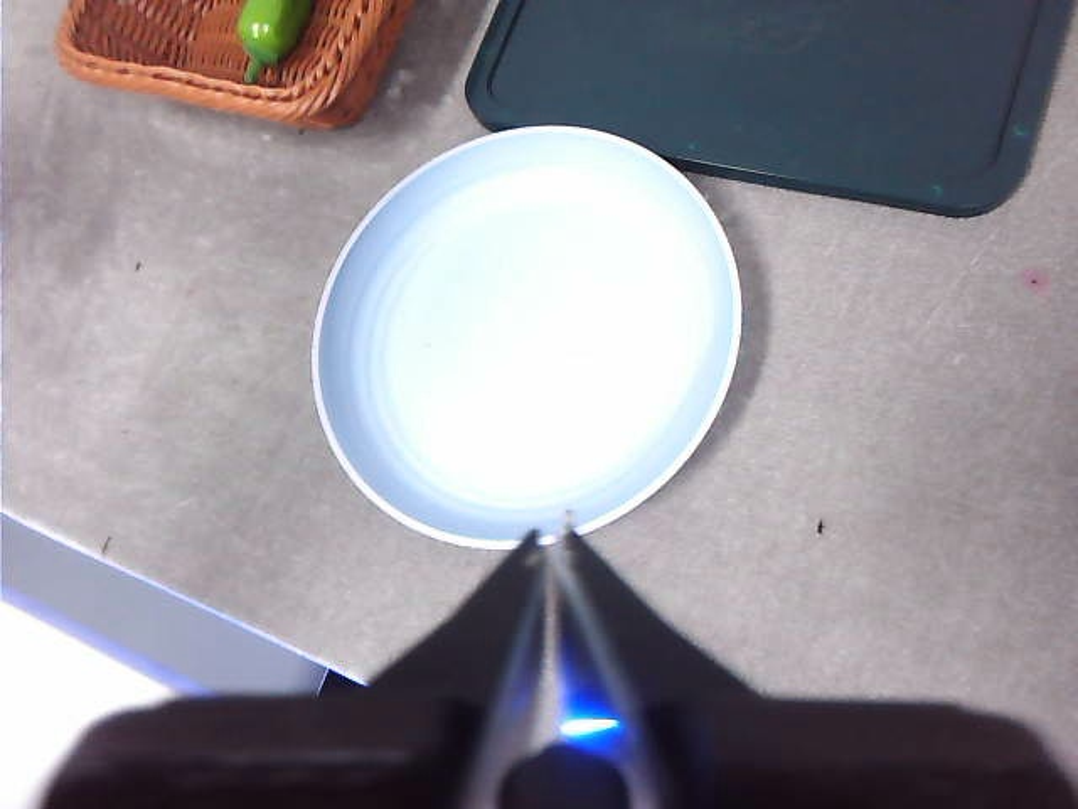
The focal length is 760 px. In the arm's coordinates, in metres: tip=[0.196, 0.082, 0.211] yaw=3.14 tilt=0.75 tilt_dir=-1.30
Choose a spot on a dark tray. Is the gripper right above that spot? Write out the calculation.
Dark tray: pixel (893, 101)
Where the gripper would land: (668, 643)
Gap right in the image ≈ 0.112 m
Gap up in the image ≈ 0.232 m
Image right, in the arm's axes = (cos(yaw), sin(yaw)) = (cos(3.14), sin(3.14)) = (-1.000, 0.002)
Image up, in the arm's axes = (-sin(yaw), cos(yaw)) = (-0.002, -1.000)
Move = gap right × image right + gap up × image up = 0.112 × (-1.000, 0.002) + 0.232 × (-0.002, -1.000) = (-0.112, -0.232) m
Goal = tip + move = (0.196, 0.082) + (-0.112, -0.232) = (0.084, -0.150) m
Distance to move = √((-0.112)² + (-0.232)²) = 0.258 m
Lined up (within 0.02 m)? 0.258 ≥ 0.02, so no
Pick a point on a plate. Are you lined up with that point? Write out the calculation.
Plate: pixel (529, 321)
Where the gripper would land: (668, 643)
Gap right in the image ≈ -0.059 m
Gap up in the image ≈ 0.147 m
Image right, in the arm's axes = (cos(yaw), sin(yaw)) = (cos(3.14), sin(3.14)) = (-1.000, 0.002)
Image up, in the arm's axes = (-sin(yaw), cos(yaw)) = (-0.002, -1.000)
Move = gap right × image right + gap up × image up = -0.059 × (-1.000, 0.002) + 0.147 × (-0.002, -1.000) = (0.059, -0.147) m
Goal = tip + move = (0.196, 0.082) + (0.059, -0.147) = (0.255, -0.065) m
Distance to move = √(0.059² + (-0.147)²) = 0.158 m
Lined up (within 0.02 m)? 0.158 ≥ 0.02, so no
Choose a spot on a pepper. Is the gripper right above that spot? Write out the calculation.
Pepper: pixel (272, 26)
Where the gripper would land: (668, 643)
Gap right in the image ≈ -0.191 m
Gap up in the image ≈ 0.310 m
Image right, in the arm's axes = (cos(yaw), sin(yaw)) = (cos(3.14), sin(3.14)) = (-1.000, 0.002)
Image up, in the arm's axes = (-sin(yaw), cos(yaw)) = (-0.002, -1.000)
Move = gap right × image right + gap up × image up = -0.191 × (-1.000, 0.002) + 0.310 × (-0.002, -1.000) = (0.190, -0.310) m
Goal = tip + move = (0.196, 0.082) + (0.190, -0.310) = (0.386, -0.228) m
Distance to move = √(0.190² + (-0.310)²) = 0.364 m
Lined up (within 0.02 m)? 0.364 ≥ 0.02, so no
